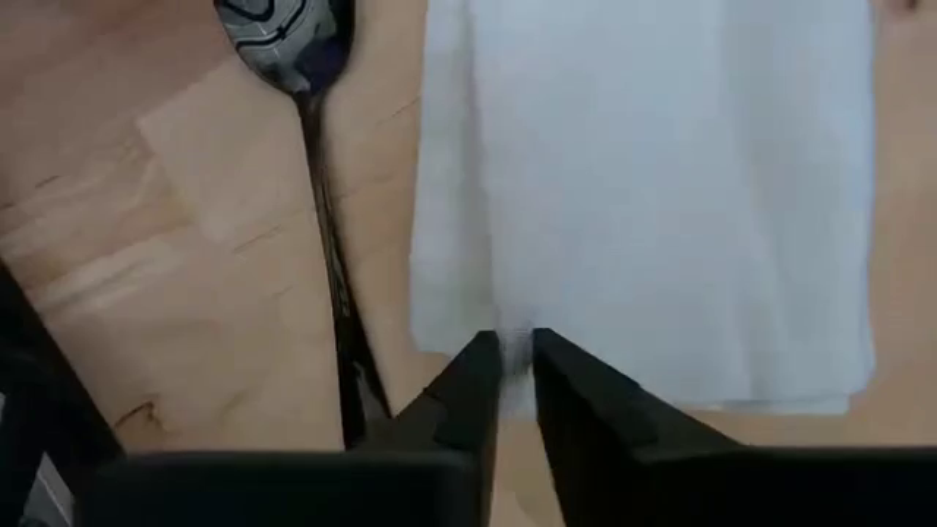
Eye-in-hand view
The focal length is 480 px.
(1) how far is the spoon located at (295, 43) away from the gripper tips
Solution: roughly 105 mm
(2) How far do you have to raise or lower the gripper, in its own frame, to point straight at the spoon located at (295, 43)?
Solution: up 70 mm
